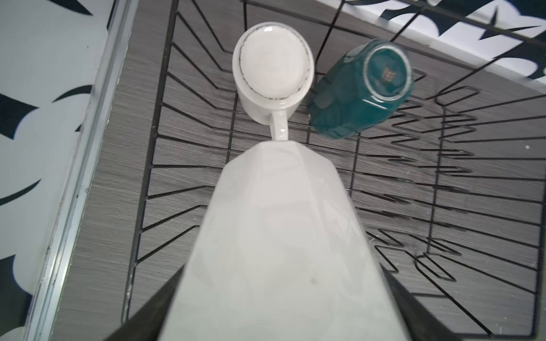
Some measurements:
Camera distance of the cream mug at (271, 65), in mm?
Roughly 183 mm.
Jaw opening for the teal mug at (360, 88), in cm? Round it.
That'd be about 7 cm.
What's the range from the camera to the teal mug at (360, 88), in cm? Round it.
Looks like 17 cm.
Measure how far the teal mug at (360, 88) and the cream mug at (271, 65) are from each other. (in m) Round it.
approx 0.08 m
